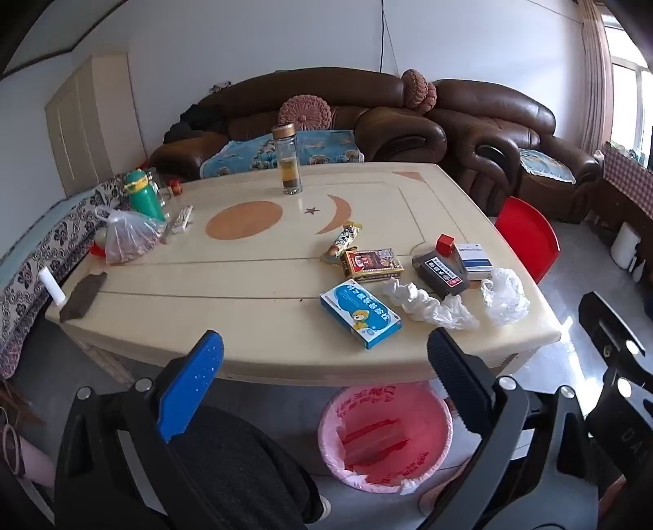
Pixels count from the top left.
Which way should the green flask be pushed to move it toward the nearest side edge of the photo, left or right? -> left
To tow the filled plastic bag at x=126, y=238 toward the nearer side edge of the picture, do you pull it right? -> no
